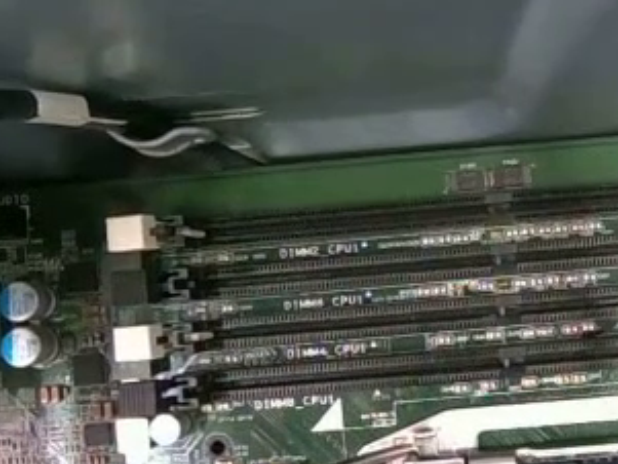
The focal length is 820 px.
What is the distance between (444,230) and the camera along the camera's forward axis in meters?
0.17

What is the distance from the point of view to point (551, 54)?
0.12 meters

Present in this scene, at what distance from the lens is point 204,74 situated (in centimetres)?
12.6

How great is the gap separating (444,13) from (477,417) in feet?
0.29

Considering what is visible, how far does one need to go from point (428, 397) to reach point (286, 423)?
3.0 centimetres

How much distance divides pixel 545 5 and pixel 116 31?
53 millimetres

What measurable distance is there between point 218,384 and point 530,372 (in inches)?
2.50

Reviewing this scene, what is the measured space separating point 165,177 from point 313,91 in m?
0.05

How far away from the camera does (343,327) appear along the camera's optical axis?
16.6 cm

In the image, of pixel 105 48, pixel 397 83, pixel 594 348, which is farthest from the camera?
pixel 594 348

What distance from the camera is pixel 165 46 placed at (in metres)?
0.11

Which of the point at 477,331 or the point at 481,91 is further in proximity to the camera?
the point at 477,331

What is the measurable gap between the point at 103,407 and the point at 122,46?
87 millimetres

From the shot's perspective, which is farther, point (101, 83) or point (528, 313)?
point (528, 313)

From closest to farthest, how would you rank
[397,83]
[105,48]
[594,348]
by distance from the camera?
[105,48]
[397,83]
[594,348]

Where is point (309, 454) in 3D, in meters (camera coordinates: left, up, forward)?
(0.000, -0.046, 0.166)

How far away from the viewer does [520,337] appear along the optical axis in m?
0.16

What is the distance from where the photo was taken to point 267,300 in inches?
6.59

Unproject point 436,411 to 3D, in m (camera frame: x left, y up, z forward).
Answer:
(-0.026, -0.037, 0.163)

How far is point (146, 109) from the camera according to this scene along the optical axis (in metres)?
0.14

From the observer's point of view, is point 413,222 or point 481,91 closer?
point 481,91

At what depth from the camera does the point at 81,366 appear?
0.17 meters

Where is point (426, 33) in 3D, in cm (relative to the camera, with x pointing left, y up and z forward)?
(-1.6, 2.7, 11.0)
